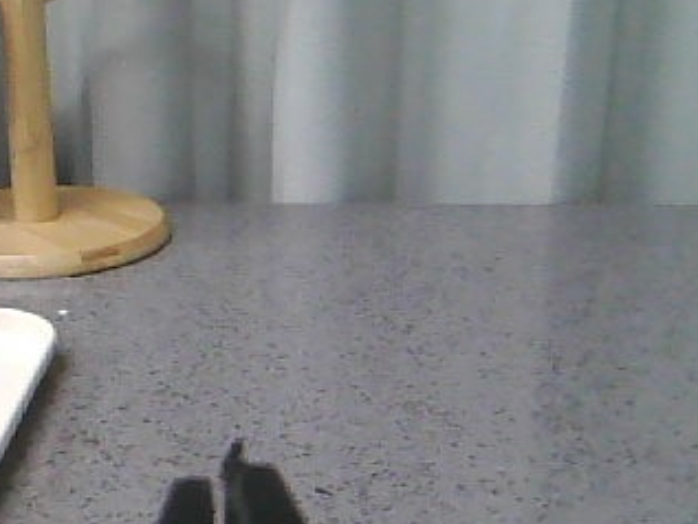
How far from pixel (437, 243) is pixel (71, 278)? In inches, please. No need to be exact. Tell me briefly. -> That's roughly 8 inches.
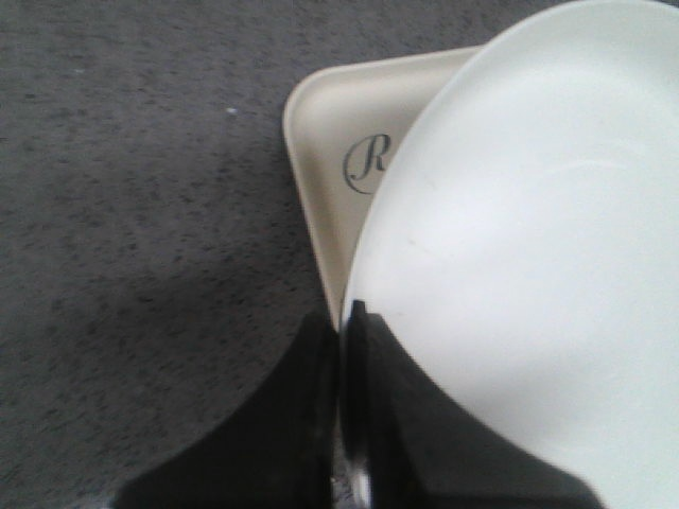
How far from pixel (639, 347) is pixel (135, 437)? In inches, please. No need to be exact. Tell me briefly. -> That's roughly 8 inches.
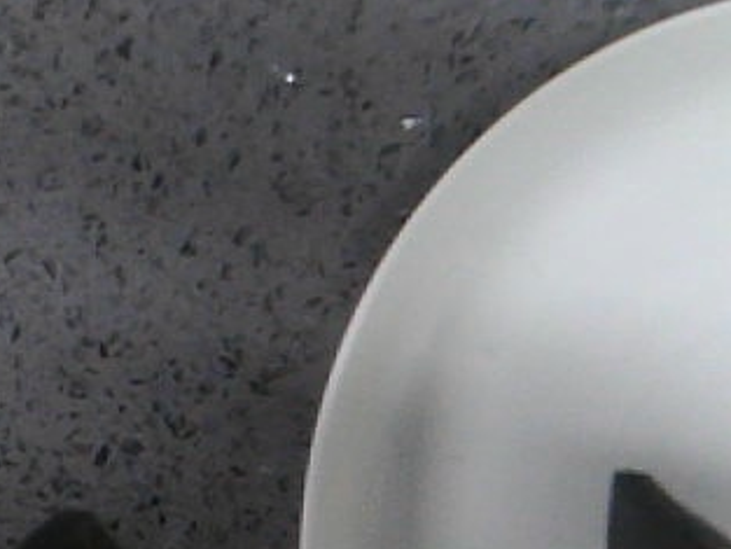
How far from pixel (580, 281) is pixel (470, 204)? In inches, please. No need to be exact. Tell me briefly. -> That's roughly 1 inch.
